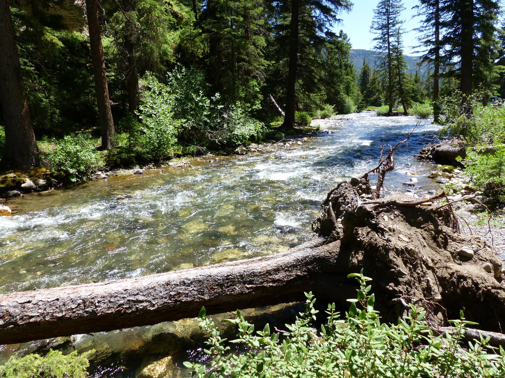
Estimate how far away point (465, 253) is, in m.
3.092
